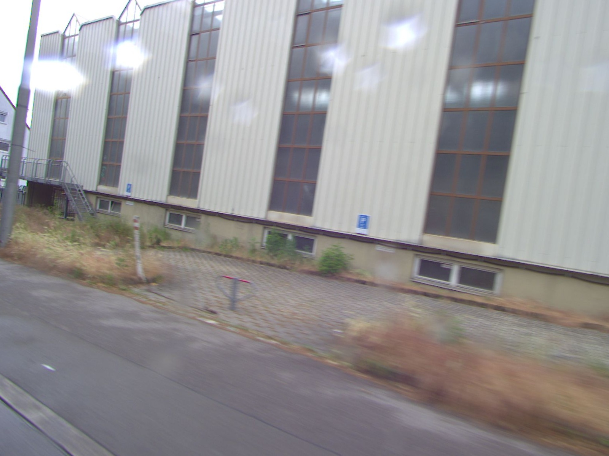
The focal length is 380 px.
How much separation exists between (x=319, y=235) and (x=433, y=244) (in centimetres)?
388

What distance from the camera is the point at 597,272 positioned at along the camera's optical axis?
861cm

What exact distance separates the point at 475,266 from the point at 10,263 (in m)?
10.9

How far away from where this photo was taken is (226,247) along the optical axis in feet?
47.7

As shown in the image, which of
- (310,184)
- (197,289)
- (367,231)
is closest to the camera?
(197,289)

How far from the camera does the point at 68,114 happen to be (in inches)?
884

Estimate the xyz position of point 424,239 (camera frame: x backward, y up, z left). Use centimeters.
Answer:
(-1087, -33, -350)

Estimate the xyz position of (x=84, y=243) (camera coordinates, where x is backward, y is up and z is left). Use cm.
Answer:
(-958, -38, 550)

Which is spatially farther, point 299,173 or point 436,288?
point 299,173

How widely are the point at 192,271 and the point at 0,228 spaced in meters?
4.45

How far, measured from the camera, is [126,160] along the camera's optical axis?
19113 mm

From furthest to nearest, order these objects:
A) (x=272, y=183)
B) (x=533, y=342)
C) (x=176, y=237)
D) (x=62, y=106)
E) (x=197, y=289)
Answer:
(x=62, y=106)
(x=176, y=237)
(x=272, y=183)
(x=197, y=289)
(x=533, y=342)

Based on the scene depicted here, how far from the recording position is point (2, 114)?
40.2 metres

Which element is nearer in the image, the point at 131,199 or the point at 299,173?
the point at 299,173

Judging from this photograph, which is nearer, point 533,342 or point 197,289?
point 533,342

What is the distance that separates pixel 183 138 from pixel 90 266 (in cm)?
1115

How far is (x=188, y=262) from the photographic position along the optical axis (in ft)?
37.7

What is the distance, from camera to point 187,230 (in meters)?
16.8

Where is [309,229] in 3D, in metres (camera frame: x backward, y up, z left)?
(-13.16, -0.05, -0.17)

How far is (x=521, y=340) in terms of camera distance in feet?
20.3

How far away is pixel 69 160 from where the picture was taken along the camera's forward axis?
72.8 feet

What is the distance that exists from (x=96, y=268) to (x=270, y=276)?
4474 mm

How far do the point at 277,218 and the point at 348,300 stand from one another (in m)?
6.30
